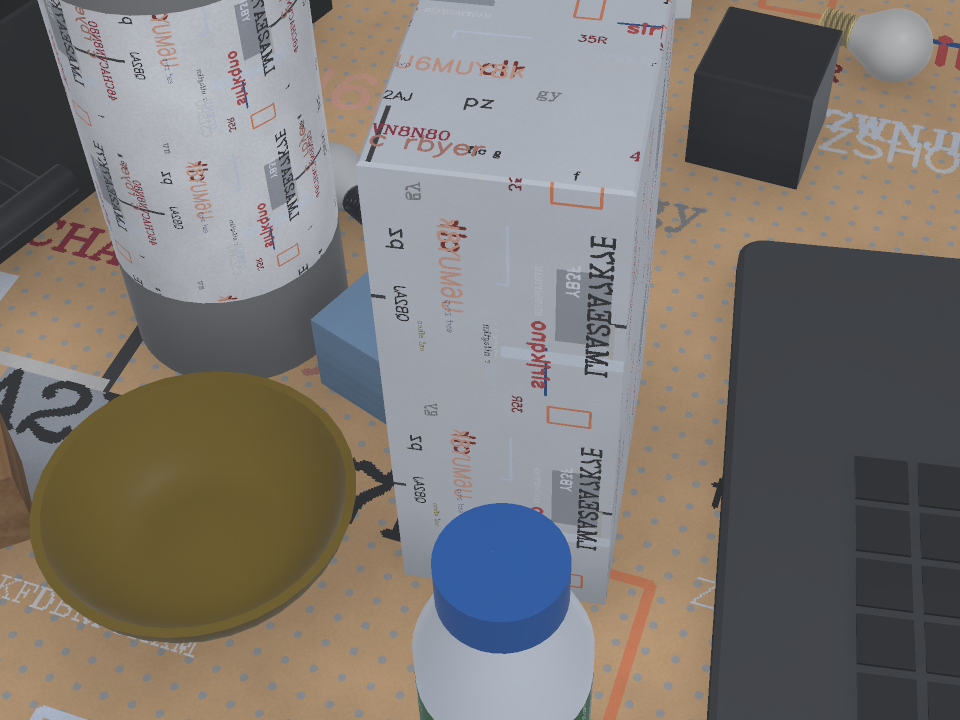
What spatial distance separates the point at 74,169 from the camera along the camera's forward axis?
0.522m

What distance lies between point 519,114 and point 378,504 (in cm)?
17.2

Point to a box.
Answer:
(516, 260)

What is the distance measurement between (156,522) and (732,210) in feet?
0.794

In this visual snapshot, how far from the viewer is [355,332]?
1.498 feet

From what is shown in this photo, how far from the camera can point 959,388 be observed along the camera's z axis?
0.461m

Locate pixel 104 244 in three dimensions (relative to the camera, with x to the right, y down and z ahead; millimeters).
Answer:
(-141, -43, 533)

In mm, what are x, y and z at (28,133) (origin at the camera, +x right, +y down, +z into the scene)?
(-158, -79, 495)

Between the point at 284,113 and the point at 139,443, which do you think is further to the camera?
the point at 139,443

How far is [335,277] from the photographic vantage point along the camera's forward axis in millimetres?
485

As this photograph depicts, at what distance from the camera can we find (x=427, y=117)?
0.318 metres

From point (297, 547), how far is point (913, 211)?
0.871ft

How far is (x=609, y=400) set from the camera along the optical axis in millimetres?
352

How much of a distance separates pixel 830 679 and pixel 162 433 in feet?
0.711

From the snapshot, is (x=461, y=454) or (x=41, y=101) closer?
(x=461, y=454)

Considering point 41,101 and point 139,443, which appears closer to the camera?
point 139,443

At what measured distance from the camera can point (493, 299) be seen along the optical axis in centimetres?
33.3

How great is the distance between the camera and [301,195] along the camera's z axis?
44.2cm

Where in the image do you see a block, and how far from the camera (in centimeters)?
[761,96], 51.7 centimeters
